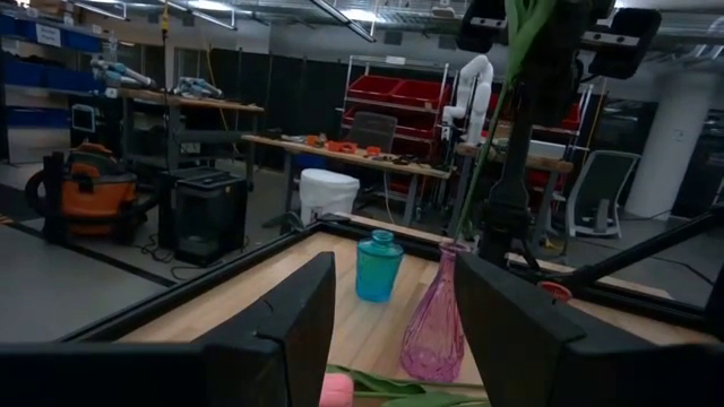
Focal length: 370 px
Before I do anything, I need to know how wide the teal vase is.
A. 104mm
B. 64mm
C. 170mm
B
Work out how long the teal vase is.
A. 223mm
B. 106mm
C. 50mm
B
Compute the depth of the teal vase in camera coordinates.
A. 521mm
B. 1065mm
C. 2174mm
A
